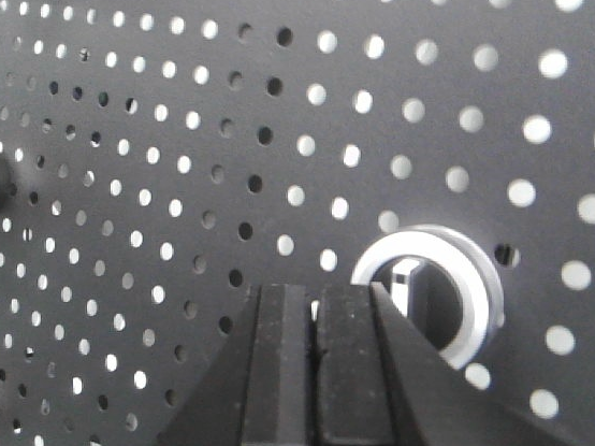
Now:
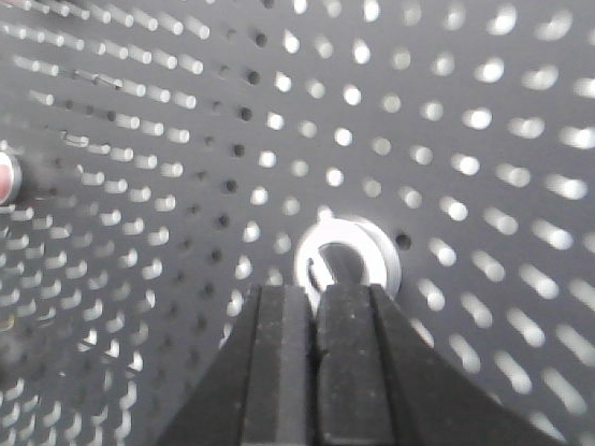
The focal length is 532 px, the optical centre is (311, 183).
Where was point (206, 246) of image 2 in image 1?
[224, 263]
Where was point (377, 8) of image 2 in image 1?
out of view
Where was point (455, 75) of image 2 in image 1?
[586, 13]
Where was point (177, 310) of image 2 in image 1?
[186, 348]
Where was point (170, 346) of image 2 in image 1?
[176, 397]
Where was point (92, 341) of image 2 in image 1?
[78, 386]
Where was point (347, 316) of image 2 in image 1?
on the gripper
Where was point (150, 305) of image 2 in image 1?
[151, 342]
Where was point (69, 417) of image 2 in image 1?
out of view
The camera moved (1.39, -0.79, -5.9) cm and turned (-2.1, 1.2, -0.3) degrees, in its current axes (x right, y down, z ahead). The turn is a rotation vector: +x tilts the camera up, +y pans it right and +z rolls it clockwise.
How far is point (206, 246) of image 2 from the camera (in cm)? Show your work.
Match in image 1: (224, 263)
Lens distortion: small
Corrected for the turn = (224, 263) rotated by (2.1, -1.2, 0.3) degrees = (213, 243)
Shift in x = 213 - 206 = 7 px, too small to triangulate
Depth by eye: about 24.6 cm
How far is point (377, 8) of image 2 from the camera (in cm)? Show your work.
Match in image 1: out of view, so can't triangulate
Depth by eye: about 20.3 cm
